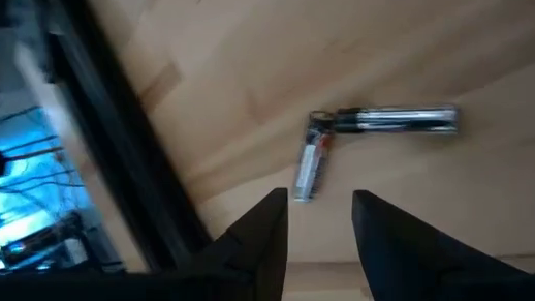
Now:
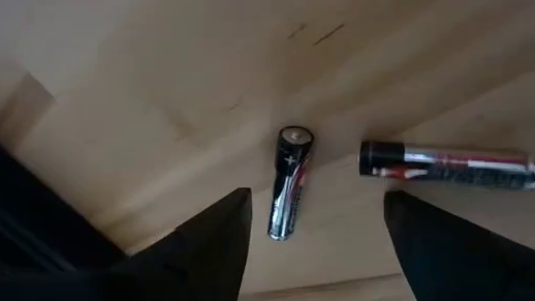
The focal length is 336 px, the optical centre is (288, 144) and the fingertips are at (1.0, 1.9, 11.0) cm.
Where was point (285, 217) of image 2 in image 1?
[306, 179]
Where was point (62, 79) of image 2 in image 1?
[190, 66]
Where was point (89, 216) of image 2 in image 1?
[178, 172]
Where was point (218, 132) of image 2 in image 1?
[272, 112]
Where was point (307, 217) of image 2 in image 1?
[327, 186]
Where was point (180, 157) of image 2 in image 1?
[245, 129]
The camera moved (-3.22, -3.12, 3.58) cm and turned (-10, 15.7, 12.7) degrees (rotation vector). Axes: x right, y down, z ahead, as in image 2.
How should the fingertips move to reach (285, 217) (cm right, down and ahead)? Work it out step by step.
In image 1: (306, 179)
Lens distortion: small
Corrected for the turn = (306, 179) rotated by (10, -15.7, -12.7) degrees = (214, 126)
Shift in y = 126 - 217 = -91 px
Pixels from centre = 126 - 144 = -18 px
Depth = (focal length × move down - pixels from centre × move ahead) / shift = (336 × (-3.12) - (-18) × 3.58) / (-91) = (-1048.32 - (-64.44)) / (-91) = -983.88 / (-91) = 10.8 cm
Right of the camera = (x - centre x) × depth / focal length = (285 - 288) × 10.8 / 336 = -0.1 cm
Down from the camera = (y - centre y) × depth / focal length = (217 - 144) × 10.8 / 336 = 2.3 cm
Offset = (right, down, depth) - fingertips = (-0.1, 2.3, 10.8) - (1.0, 1.9, 11.0) = (-1.1, 0.4, -0.2) cm
Between the fingers? yes
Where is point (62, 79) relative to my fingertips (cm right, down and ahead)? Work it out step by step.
In image 1: (190, 66)
Lens distortion: small
Corrected for the turn = (190, 66) rotated by (10, -15.7, -12.7) degrees = (43, 25)
Shift in y = 25 - 79 = -54 px
Pixels from centre = 25 - 144 = -119 px
Depth = (focal length × move down - pixels from centre × move ahead) / shift = (336 × (-3.12) - (-119) × 3.58) / (-54) = (-1048.32 - (-426.02)) / (-54) = -622.3 / (-54) = 11.5 cm
Right of the camera = (x - centre x) × depth / focal length = (62 - 288) × 11.5 / 336 = -7.7 cm
Down from the camera = (y - centre y) × depth / focal length = (79 - 144) × 11.5 / 336 = -2.2 cm
Offset = (right, down, depth) - fingertips = (-7.7, -2.2, 11.5) - (1.0, 1.9, 11.0) = (-8.7, -4.1, 0.5) cm
Between the fingers? no
